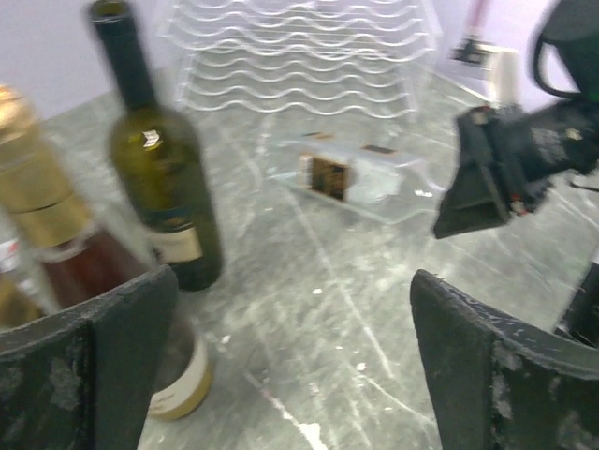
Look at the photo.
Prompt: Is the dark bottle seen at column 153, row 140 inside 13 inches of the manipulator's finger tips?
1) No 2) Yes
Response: 2)

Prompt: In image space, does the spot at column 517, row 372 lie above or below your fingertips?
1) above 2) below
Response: 2)

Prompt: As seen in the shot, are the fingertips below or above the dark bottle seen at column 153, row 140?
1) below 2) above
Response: 1)

